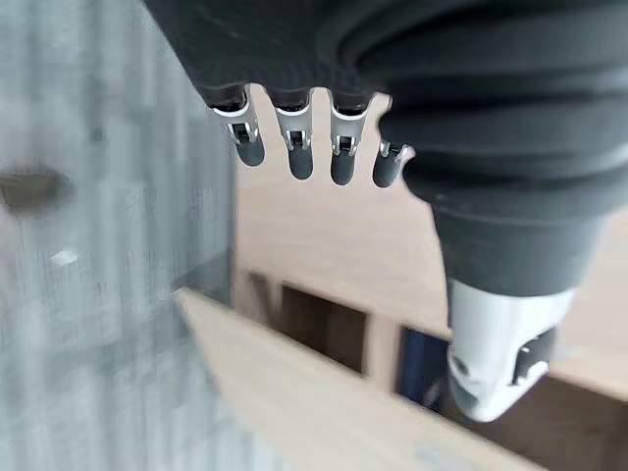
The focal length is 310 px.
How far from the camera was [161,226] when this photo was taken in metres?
0.671

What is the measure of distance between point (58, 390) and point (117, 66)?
0.608m

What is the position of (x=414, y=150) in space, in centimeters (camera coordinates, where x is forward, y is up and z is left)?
(6.9, 2.3, -2.1)

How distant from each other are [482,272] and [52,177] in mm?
677

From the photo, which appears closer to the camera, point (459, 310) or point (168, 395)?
point (459, 310)

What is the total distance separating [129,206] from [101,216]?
0.167ft

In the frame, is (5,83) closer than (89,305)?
Yes

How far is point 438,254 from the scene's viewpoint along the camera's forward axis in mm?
449

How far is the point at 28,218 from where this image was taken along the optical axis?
505 millimetres

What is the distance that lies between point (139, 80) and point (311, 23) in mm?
693

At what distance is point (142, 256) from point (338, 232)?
0.420 m

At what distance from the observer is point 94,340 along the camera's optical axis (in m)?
0.608

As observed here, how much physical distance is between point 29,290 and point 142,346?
238mm

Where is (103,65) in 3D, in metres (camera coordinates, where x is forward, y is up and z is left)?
(0.545, 0.331, 0.382)

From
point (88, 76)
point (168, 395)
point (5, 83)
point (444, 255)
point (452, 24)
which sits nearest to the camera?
point (452, 24)

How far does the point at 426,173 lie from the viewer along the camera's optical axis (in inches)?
2.60

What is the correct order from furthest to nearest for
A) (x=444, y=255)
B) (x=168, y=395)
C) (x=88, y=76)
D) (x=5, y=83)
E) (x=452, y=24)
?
(x=168, y=395) > (x=88, y=76) > (x=5, y=83) > (x=444, y=255) > (x=452, y=24)

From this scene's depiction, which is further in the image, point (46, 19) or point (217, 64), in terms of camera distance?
point (46, 19)

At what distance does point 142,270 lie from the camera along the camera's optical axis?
65.7 cm

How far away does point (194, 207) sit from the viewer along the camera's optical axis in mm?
720

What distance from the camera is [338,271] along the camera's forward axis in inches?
22.38

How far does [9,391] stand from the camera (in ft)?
1.704

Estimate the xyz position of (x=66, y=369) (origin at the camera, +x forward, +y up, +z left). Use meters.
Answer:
(0.579, -0.219, 0.476)
